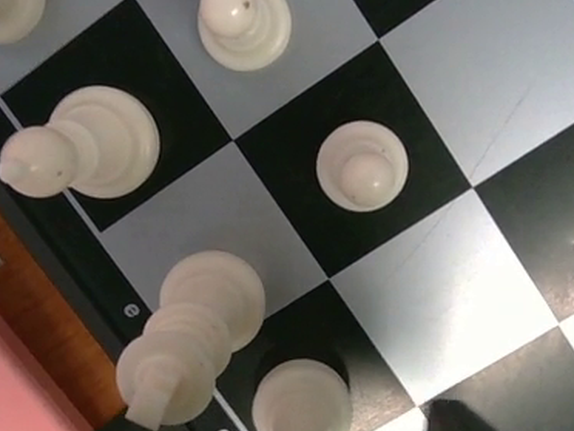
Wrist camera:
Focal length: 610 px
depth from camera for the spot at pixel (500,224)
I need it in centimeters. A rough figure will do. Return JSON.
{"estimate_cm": 11}

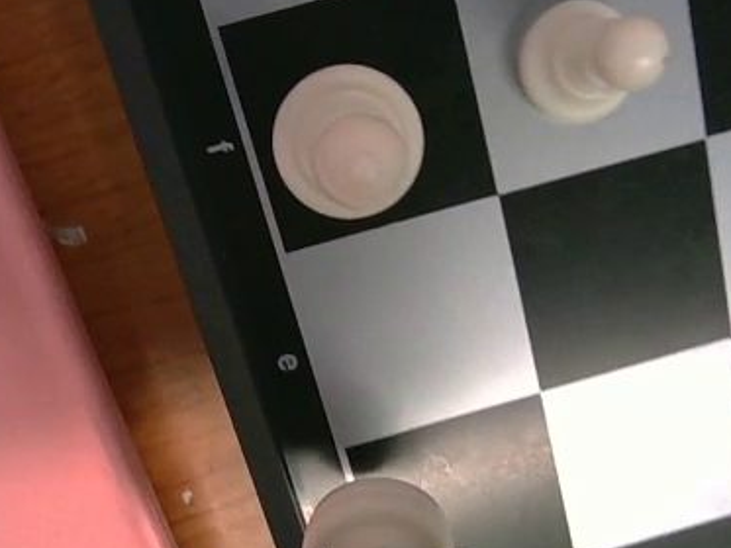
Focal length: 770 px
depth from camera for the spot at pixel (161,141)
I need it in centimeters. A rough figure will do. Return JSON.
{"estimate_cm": 11}

